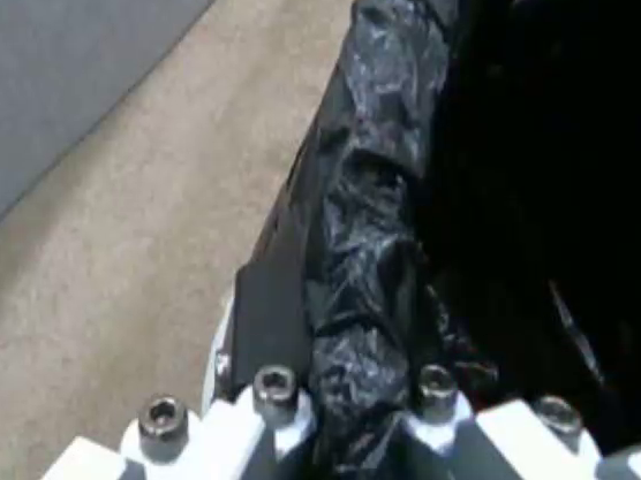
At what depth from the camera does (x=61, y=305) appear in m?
0.527

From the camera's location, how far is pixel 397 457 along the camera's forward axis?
0.315 feet

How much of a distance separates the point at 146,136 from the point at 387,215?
22.76 inches

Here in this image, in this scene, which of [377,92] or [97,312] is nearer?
[377,92]

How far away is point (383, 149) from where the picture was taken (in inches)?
4.80

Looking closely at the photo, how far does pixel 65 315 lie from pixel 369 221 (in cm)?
48.3

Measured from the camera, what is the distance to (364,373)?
9.9 cm

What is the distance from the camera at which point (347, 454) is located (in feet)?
0.309

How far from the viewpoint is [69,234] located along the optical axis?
0.569 metres

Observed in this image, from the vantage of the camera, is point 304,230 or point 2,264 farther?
point 2,264

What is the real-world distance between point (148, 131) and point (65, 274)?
16.8 cm

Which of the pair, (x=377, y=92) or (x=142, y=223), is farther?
(x=142, y=223)

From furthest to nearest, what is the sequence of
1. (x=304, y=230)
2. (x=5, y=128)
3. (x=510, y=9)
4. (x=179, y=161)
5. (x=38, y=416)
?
(x=179, y=161)
(x=5, y=128)
(x=38, y=416)
(x=510, y=9)
(x=304, y=230)

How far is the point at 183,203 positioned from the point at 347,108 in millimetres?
496

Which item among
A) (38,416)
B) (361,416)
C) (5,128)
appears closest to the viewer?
(361,416)

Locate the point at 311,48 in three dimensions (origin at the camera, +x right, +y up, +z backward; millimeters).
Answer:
(-12, 185, -733)

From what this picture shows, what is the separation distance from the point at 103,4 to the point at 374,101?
555 mm

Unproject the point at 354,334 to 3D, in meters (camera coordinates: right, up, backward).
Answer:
(0.006, -0.013, -0.102)

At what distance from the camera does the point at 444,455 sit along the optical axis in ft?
0.303

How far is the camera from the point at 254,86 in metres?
0.693

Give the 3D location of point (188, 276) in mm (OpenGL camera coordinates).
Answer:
(-131, -27, -551)

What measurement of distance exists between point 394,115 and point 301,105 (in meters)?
0.564

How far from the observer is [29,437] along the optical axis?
460 mm
